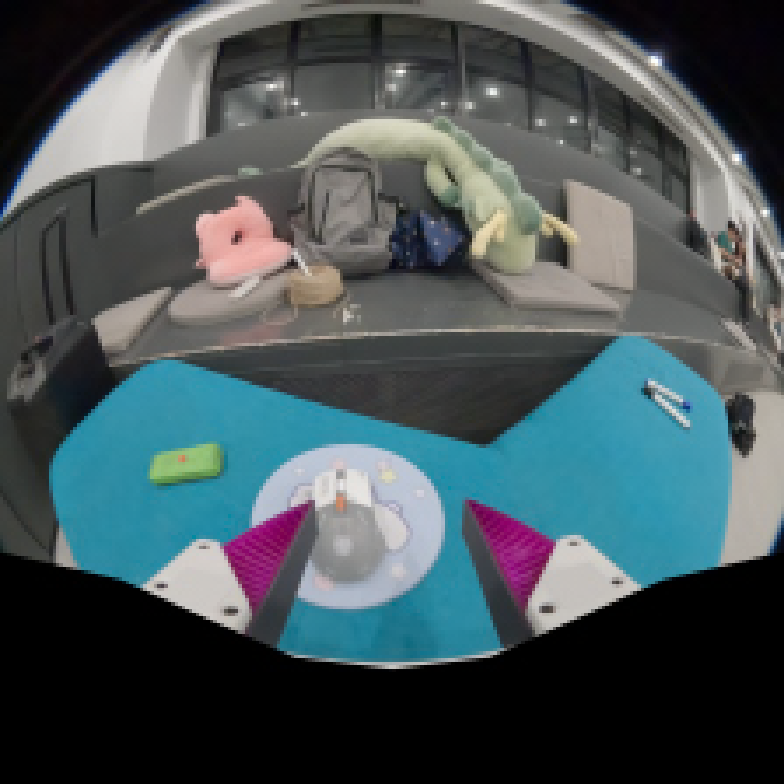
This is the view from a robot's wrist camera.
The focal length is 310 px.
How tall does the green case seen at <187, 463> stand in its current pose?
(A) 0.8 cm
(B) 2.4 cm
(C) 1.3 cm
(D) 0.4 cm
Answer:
B
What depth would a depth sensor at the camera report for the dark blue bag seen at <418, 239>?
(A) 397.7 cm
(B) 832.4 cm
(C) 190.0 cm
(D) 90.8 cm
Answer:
D
